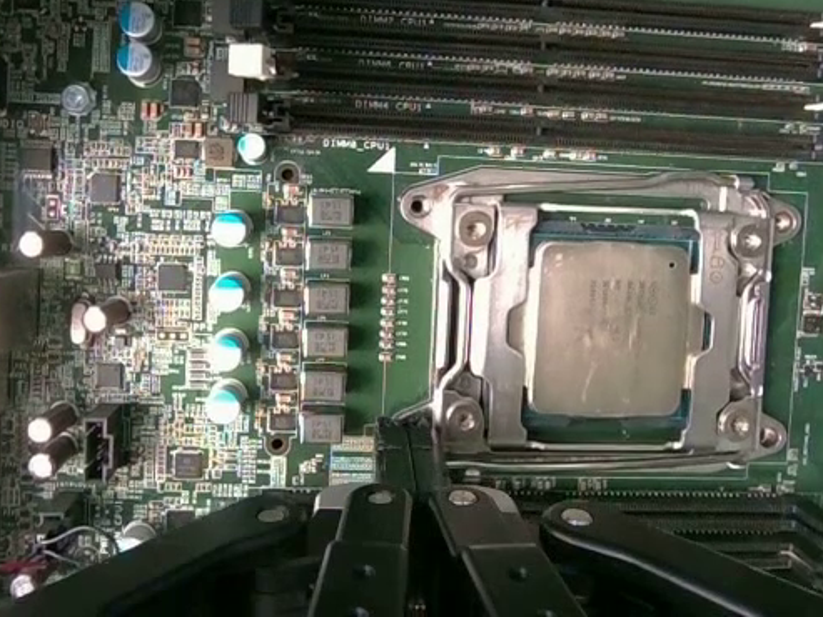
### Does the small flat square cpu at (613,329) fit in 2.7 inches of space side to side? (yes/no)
yes

